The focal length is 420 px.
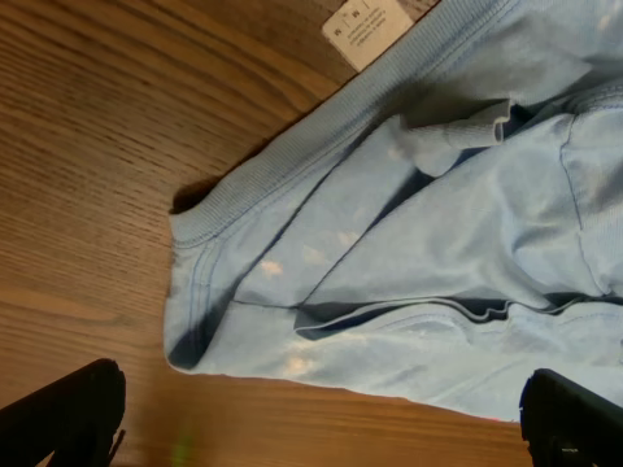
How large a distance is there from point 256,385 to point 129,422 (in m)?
0.095

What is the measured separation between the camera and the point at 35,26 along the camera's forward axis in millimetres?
148

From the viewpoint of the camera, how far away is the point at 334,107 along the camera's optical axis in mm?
171

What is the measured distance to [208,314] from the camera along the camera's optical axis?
0.762 ft

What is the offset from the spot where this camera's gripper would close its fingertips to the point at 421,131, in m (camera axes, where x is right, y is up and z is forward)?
(0.040, 0.074, 0.068)

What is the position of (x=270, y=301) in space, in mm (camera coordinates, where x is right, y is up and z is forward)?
(-22, -37, 229)

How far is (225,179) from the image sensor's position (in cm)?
18.6

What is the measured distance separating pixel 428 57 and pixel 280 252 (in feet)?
0.356

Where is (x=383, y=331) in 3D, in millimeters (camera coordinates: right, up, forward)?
(42, -56, 242)

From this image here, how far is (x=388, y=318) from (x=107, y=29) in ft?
0.605

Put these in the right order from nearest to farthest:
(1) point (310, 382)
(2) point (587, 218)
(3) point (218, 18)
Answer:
(3) point (218, 18)
(2) point (587, 218)
(1) point (310, 382)

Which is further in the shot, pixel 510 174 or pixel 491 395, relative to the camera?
pixel 491 395

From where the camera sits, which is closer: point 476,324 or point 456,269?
point 456,269

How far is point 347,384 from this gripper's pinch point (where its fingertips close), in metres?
0.185

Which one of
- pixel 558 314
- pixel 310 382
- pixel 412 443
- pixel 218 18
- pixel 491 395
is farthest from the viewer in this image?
pixel 412 443

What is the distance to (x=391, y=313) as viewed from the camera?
230 mm

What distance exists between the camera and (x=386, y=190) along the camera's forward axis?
194mm

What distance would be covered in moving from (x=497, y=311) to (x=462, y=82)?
0.134 m

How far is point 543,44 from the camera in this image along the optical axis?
161mm

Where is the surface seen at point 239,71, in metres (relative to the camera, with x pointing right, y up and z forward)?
(-0.027, 0.061, 0.161)

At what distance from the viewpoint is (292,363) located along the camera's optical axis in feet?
0.827

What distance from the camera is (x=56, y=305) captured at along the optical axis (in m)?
0.225

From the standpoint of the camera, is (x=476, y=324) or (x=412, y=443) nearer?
(x=476, y=324)

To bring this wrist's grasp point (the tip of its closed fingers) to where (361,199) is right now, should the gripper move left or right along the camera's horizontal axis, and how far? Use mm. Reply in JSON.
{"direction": "right", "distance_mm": 21}

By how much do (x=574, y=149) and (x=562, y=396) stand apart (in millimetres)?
129

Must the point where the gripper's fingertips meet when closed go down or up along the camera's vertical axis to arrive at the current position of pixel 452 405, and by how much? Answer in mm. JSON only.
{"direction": "down", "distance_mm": 88}

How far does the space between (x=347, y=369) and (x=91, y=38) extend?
21.4 cm
